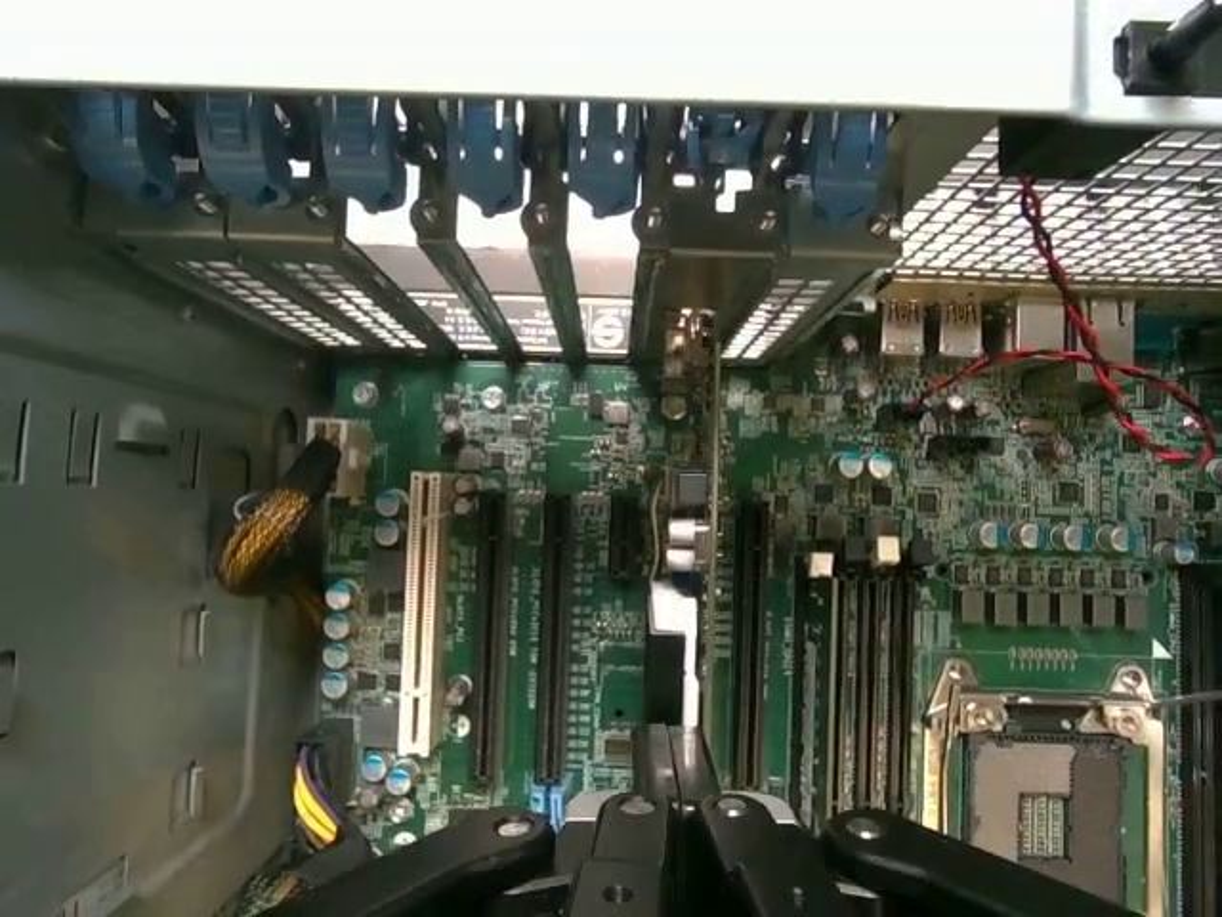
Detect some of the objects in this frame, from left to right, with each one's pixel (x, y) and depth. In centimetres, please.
blue plastic latch: [121, 142]; 12.2 cm
blue plastic latch: [241, 138]; 12.1 cm
cylindrical capacitor: [337, 656]; 23.3 cm
cylindrical capacitor: [337, 625]; 23.4 cm
cylindrical capacitor: [337, 684]; 23.1 cm
cylindrical capacitor: [342, 595]; 23.5 cm
blue plastic latch: [363, 161]; 12.4 cm
cylindrical capacitor: [390, 503]; 23.7 cm
white PCI slot: [421, 688]; 22.8 cm
blue plastic latch: [484, 138]; 12.2 cm
black memory slot: [491, 631]; 23.7 cm
black PCIe slot: [556, 568]; 23.9 cm
blue plastic latch: [602, 138]; 12.2 cm
black PCIe slot: [751, 530]; 23.7 cm
blue plastic latch: [846, 151]; 12.1 cm
cylindrical capacitor: [984, 533]; 23.5 cm
cylindrical capacitor: [1024, 535]; 23.4 cm
cylindrical capacitor: [1070, 537]; 23.3 cm
cylindrical capacitor: [1182, 553]; 23.4 cm

